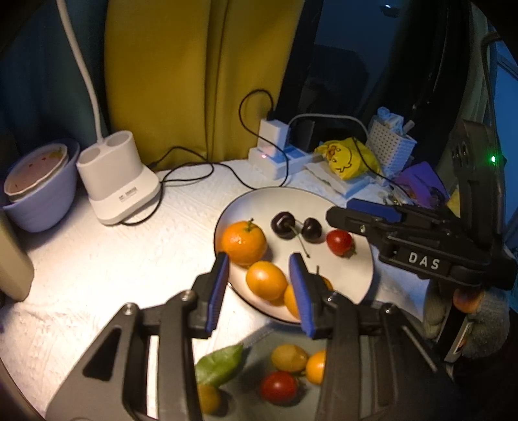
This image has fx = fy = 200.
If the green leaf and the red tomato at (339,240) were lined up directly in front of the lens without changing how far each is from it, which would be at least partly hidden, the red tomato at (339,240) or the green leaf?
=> The red tomato.
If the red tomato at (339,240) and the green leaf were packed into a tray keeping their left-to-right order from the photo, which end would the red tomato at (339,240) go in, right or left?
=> Right.
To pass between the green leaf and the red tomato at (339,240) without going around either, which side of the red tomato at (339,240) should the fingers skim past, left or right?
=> Left.
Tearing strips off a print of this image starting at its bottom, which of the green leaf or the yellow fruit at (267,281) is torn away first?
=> The green leaf.
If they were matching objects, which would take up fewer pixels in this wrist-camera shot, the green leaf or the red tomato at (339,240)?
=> The red tomato.
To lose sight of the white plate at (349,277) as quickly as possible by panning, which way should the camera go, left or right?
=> Left.
